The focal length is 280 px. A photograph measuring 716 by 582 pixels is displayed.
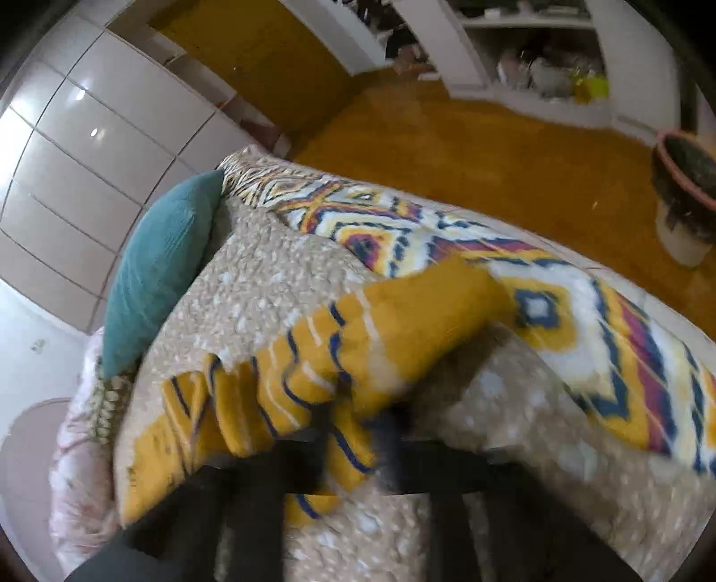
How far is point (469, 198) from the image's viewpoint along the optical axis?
36.01 inches

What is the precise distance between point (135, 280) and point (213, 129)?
1.712 m

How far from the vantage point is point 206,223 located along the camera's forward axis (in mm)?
320

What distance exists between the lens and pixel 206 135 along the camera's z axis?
4.636 ft

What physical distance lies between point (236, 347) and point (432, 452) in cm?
21.6

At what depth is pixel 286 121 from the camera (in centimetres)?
208.9

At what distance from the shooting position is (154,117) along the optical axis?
1.116 m

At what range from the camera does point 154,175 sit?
1350 millimetres

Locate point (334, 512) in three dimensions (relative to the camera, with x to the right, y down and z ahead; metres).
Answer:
(-0.011, 0.112, 0.120)

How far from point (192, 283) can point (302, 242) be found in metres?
0.205

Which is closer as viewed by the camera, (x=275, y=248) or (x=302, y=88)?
(x=275, y=248)

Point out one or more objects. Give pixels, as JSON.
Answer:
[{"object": "plant pot", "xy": [685, 197]}, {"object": "patterned blanket", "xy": [560, 287]}]

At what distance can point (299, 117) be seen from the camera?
212.4cm

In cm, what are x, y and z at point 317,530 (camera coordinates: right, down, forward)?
(-2.1, 12.9, 12.0)

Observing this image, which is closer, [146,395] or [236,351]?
[236,351]

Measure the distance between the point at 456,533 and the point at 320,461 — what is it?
0.044m

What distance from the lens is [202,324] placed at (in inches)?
11.76

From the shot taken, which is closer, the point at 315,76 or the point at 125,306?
the point at 125,306
